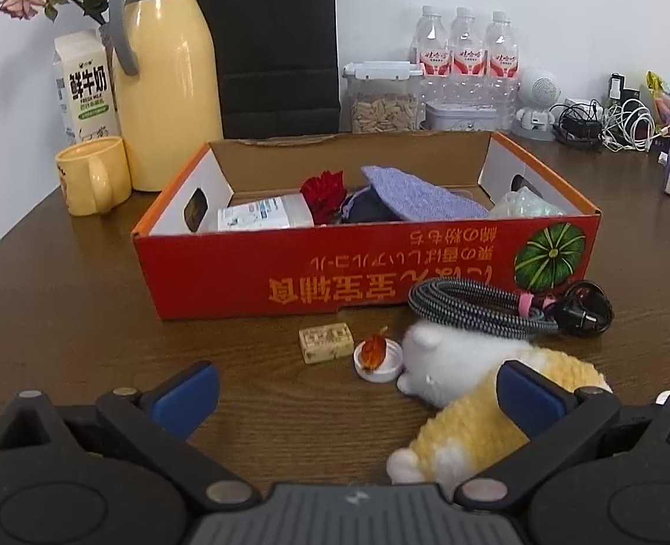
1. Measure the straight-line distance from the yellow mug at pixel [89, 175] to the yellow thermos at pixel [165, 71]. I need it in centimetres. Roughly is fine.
15 centimetres
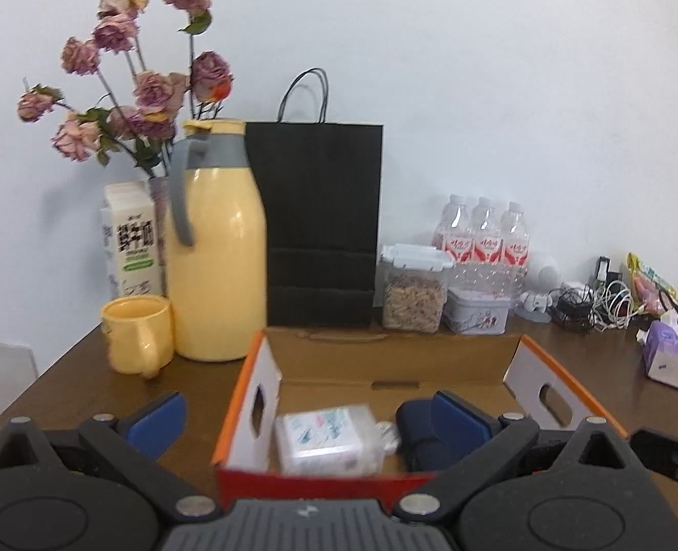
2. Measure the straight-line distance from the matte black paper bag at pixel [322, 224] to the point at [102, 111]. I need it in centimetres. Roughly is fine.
41 centimetres
